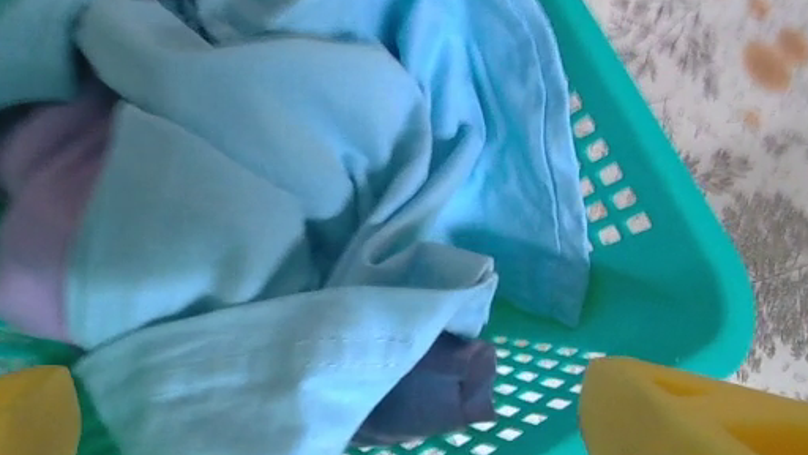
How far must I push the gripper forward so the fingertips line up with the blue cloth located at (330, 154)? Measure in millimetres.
About 114 mm along the axis.
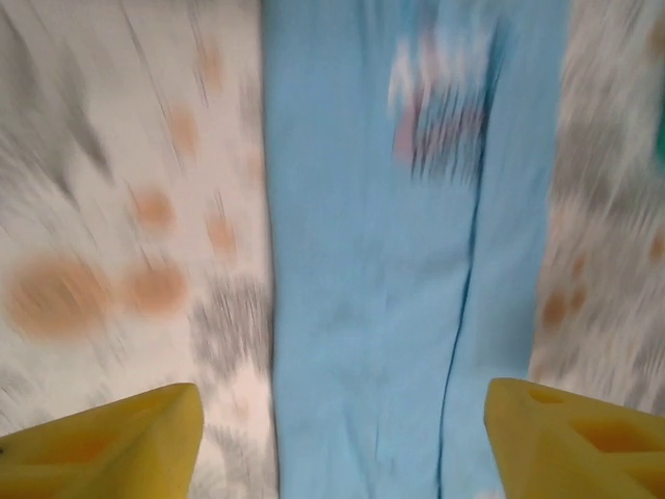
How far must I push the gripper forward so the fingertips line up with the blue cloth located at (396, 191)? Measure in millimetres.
About 194 mm along the axis.
